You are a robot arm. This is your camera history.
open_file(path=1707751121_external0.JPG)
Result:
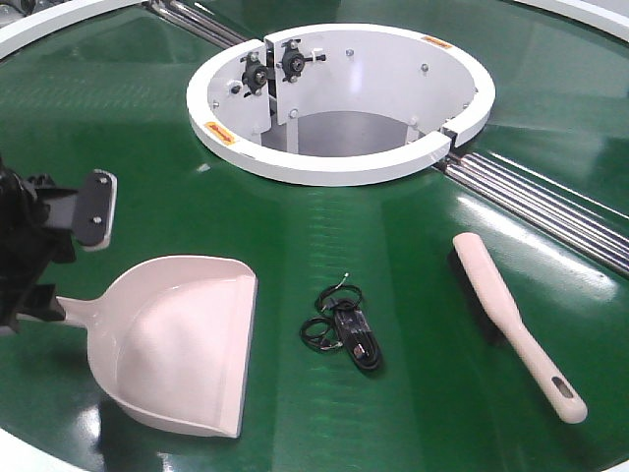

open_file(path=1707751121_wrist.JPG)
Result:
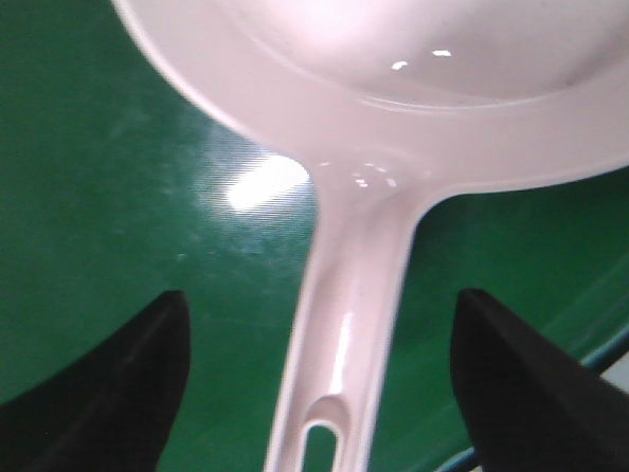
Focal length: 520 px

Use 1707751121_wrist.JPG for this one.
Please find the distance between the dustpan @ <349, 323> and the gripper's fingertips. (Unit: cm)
3.7 centimetres

